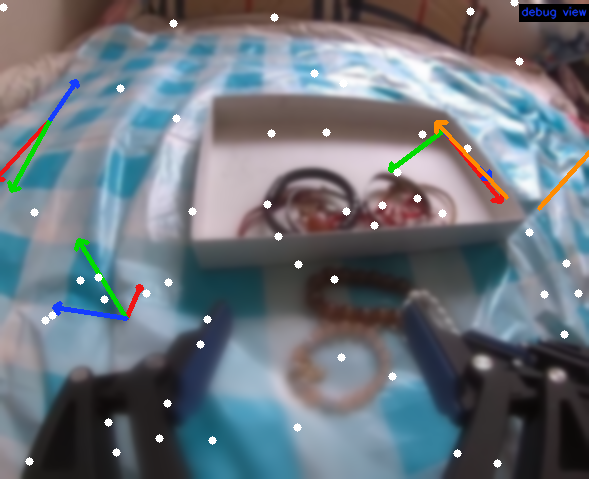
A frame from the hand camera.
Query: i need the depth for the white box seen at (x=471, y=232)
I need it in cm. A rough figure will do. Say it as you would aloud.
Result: twenty-one centimetres
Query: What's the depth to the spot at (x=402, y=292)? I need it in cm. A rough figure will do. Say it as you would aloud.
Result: nineteen centimetres
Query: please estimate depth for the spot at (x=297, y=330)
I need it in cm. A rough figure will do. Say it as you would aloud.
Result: seventeen centimetres
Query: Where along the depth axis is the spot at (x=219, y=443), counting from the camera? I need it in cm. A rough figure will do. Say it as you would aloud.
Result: ten centimetres
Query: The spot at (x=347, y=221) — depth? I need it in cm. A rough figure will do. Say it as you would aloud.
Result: twenty centimetres
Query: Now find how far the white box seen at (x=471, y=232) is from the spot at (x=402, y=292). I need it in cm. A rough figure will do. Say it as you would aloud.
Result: eight centimetres
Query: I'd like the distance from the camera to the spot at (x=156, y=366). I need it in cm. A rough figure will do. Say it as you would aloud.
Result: seven centimetres
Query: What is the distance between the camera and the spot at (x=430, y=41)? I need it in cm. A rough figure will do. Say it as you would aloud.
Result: sixty-two centimetres
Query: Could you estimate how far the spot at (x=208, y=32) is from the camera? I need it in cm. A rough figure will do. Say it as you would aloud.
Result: fifty-eight centimetres
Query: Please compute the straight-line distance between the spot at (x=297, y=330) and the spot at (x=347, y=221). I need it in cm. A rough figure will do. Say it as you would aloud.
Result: nine centimetres
